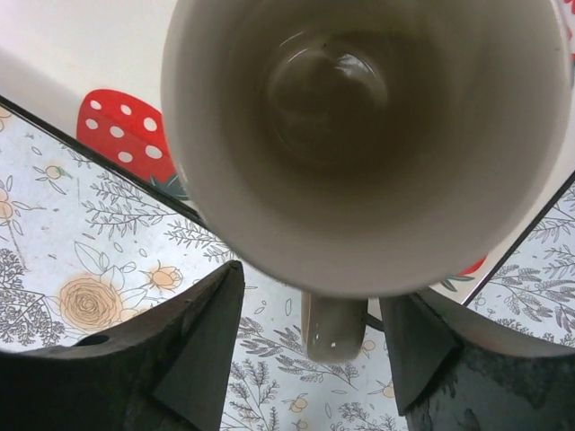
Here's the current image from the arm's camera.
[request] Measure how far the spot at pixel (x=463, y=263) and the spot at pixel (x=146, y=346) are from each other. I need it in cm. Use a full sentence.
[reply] The distance separating the spot at pixel (x=463, y=263) and the spot at pixel (x=146, y=346) is roughly 6.0 cm.
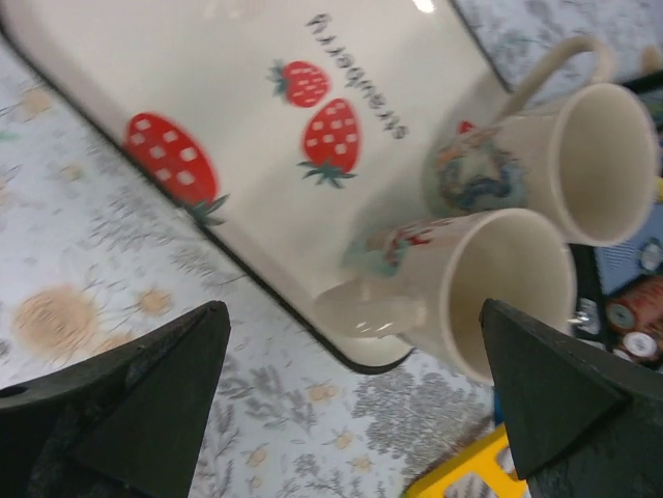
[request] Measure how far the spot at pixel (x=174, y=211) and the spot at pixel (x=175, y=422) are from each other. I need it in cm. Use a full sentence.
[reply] The distance separating the spot at pixel (x=174, y=211) and the spot at pixel (x=175, y=422) is roughly 20.6 cm.
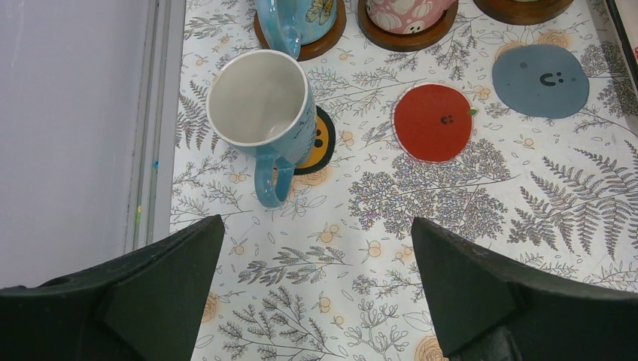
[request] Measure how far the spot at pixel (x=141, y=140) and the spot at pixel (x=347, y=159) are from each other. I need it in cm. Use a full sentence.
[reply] The distance separating the spot at pixel (x=141, y=140) and the spot at pixel (x=347, y=159) is roughly 27.9 cm.
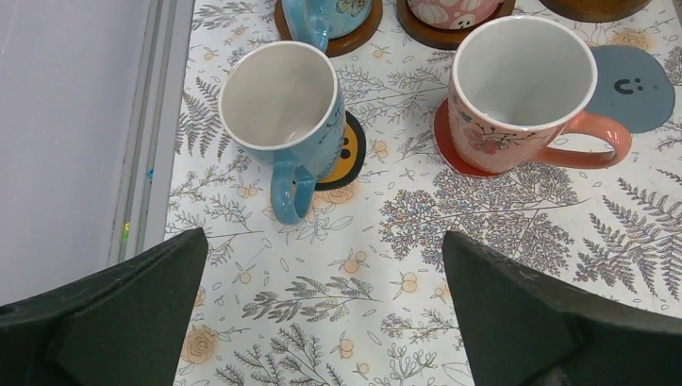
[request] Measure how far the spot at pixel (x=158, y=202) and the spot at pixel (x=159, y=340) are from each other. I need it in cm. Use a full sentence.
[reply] The distance separating the spot at pixel (x=158, y=202) and the spot at pixel (x=159, y=340) is roughly 30.2 cm.
